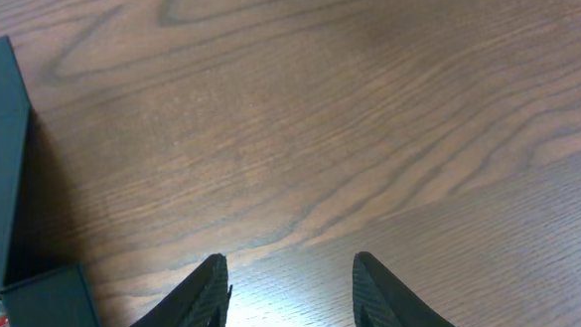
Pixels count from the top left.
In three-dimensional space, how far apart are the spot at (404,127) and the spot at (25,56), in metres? Approx. 0.39 m.
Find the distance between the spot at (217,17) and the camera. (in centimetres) Approx. 31 cm.
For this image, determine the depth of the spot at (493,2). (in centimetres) Approx. 30 cm.
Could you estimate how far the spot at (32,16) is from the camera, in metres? Approx. 0.32 m.
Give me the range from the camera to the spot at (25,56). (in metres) Approx. 0.32 m.
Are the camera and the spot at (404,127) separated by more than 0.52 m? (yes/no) No.
